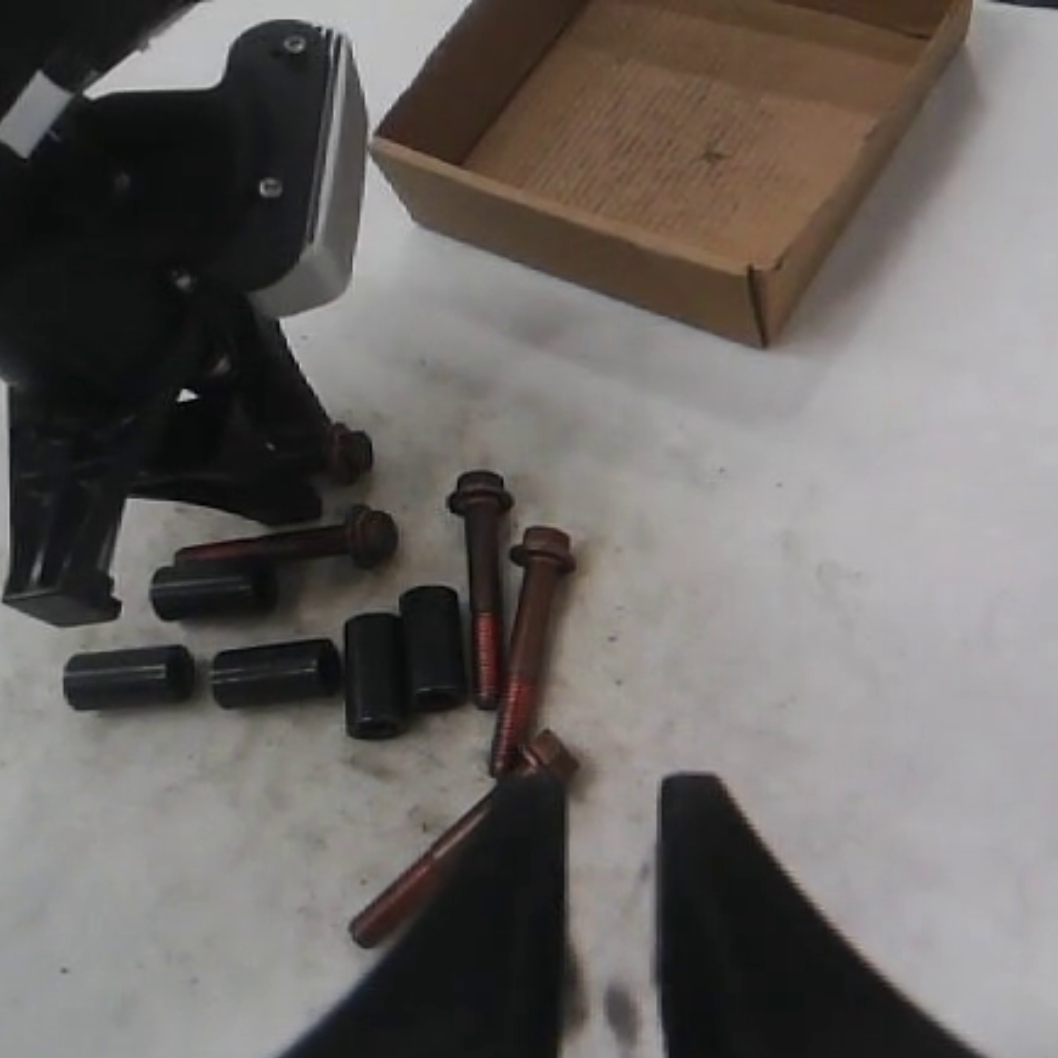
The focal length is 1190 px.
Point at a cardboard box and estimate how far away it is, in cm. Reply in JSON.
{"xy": [672, 147], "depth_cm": 43.1}
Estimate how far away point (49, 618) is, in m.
0.289
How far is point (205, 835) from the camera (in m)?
0.344
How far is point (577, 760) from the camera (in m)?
0.329
